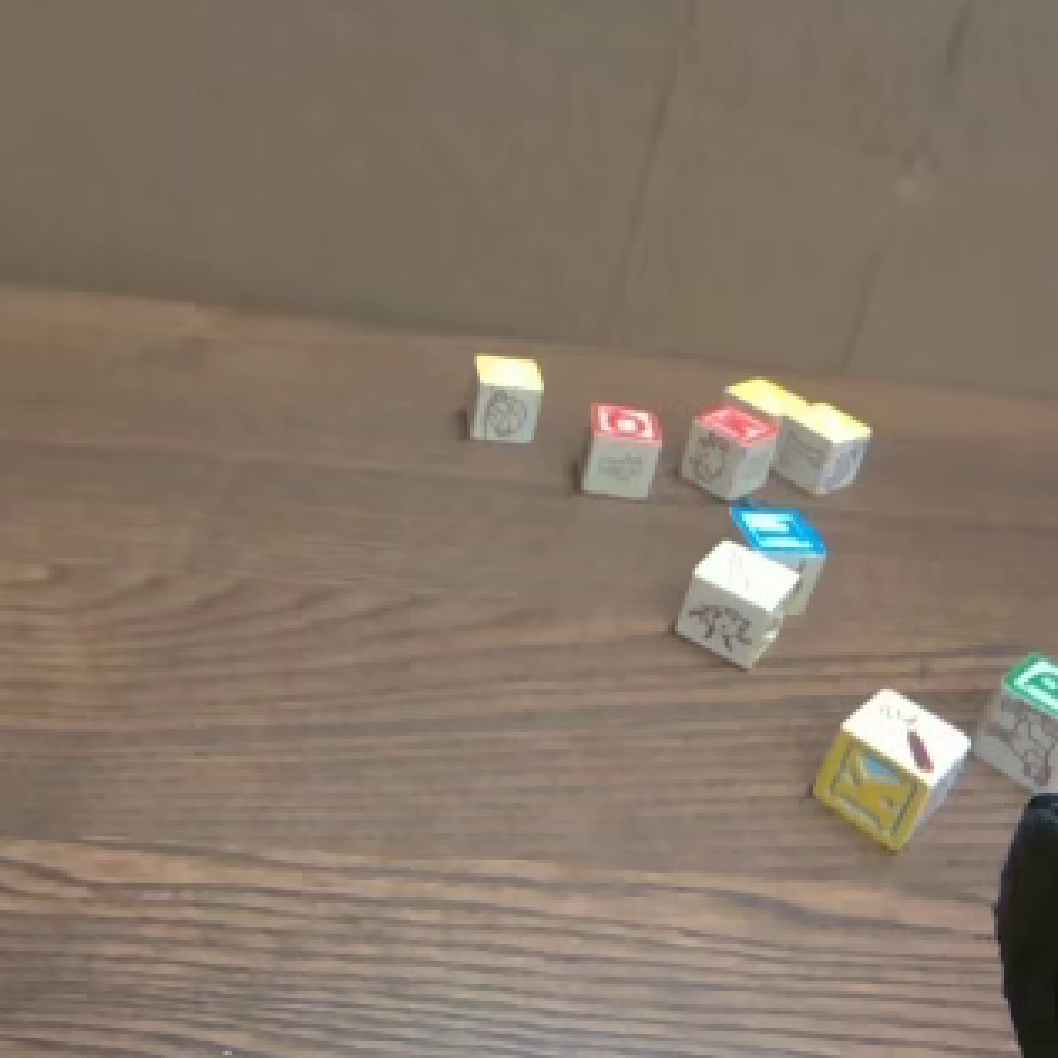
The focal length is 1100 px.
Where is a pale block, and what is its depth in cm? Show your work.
Pixel: (623, 455)
Edges: (616, 494), (629, 411)
Size in pixels = √((629 - 616)² + (494 - 411)²) = 84 px
Physical size ≈ 3.7 cm
Distance = focal length · physical size / size in pixels = 1100 · 3.7 / 84 = 48.5 cm
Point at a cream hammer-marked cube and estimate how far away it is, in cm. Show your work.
Pixel: (740, 586)
Edges: (714, 650), (757, 556)
Size in pixels = √((757 - 714)² + (650 - 556)²) = 103 px
Physical size ≈ 3.8 cm
Distance = focal length · physical size / size in pixels = 1100 · 3.8 / 103 = 40.6 cm
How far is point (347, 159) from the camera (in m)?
0.584
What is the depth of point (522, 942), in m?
0.283
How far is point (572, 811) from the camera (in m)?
0.324
